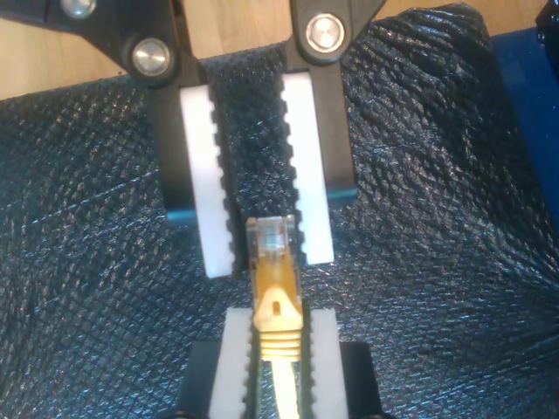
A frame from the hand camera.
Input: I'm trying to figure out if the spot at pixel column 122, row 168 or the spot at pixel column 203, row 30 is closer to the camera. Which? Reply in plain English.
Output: Comparing the spot at pixel column 122, row 168 with the spot at pixel column 203, row 30, the nearer to the camera is the spot at pixel column 122, row 168.
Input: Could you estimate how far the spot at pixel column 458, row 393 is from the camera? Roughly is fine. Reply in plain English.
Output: Judging by eye, the spot at pixel column 458, row 393 is 44 cm from the camera.
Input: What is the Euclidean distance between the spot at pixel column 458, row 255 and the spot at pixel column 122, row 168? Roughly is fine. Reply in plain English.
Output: The spot at pixel column 458, row 255 and the spot at pixel column 122, row 168 are 30 cm apart.
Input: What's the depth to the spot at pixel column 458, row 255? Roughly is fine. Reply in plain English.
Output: From the viewpoint of this photo, the spot at pixel column 458, row 255 is 46 cm away.
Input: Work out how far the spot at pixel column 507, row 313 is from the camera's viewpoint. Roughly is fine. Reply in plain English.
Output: In this image, the depth of the spot at pixel column 507, row 313 is roughly 45 cm.
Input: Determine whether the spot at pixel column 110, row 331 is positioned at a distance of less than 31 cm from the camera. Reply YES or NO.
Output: NO
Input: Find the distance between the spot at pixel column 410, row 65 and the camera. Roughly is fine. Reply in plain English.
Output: The image puts the spot at pixel column 410, row 65 at a depth of 49 cm.
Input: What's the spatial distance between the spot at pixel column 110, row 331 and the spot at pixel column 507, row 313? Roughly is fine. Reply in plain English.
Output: The distance of the spot at pixel column 110, row 331 from the spot at pixel column 507, row 313 is about 33 cm.
